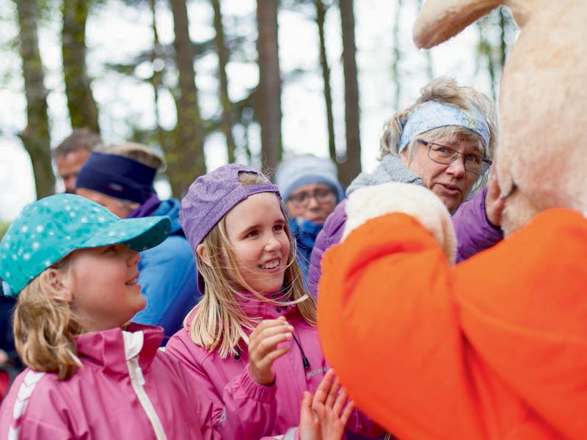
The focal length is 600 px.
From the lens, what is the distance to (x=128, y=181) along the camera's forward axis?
14.6 ft

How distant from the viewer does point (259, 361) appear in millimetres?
2066

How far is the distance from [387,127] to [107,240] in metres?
1.54

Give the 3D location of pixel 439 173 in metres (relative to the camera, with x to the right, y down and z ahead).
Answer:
(0.65, -0.21, 2.63)

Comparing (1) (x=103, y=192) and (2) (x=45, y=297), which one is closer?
(2) (x=45, y=297)

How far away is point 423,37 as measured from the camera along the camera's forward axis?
5.49ft

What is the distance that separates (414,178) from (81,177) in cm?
290

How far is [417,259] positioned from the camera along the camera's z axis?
129cm

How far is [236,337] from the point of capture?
2.49 metres

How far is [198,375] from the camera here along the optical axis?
2436 millimetres

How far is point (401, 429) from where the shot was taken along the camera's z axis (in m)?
1.34

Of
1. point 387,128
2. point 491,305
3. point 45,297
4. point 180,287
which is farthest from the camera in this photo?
point 180,287

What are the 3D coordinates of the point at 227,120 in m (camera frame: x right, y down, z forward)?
(-1.50, -2.25, 13.47)

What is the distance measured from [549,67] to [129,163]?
3.59 metres

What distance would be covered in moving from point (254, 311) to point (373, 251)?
1348 millimetres

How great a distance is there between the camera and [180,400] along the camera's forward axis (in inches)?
85.0

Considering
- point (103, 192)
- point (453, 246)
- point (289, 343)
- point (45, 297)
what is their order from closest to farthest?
point (453, 246) < point (45, 297) < point (289, 343) < point (103, 192)

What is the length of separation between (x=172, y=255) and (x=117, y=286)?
149 cm

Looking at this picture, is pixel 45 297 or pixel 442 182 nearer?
pixel 45 297

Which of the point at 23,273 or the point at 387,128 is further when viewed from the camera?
the point at 387,128

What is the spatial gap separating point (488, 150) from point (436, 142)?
0.26 meters

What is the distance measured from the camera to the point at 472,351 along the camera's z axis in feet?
4.26

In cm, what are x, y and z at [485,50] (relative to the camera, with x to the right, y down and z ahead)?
(617, -544, 1914)
